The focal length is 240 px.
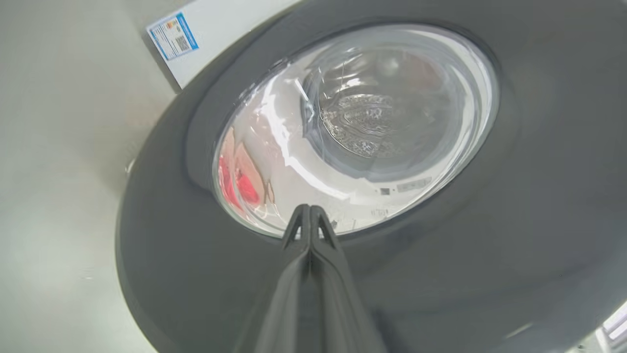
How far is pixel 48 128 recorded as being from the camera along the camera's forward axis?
37.7 cm

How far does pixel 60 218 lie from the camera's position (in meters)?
0.372

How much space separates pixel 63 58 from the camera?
1.348 ft

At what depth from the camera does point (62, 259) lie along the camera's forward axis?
0.364 meters

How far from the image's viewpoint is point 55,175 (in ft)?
1.231

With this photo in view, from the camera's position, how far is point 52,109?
0.386 metres

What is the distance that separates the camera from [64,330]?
0.347m

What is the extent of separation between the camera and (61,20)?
411 mm

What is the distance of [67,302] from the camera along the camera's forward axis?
0.360 m
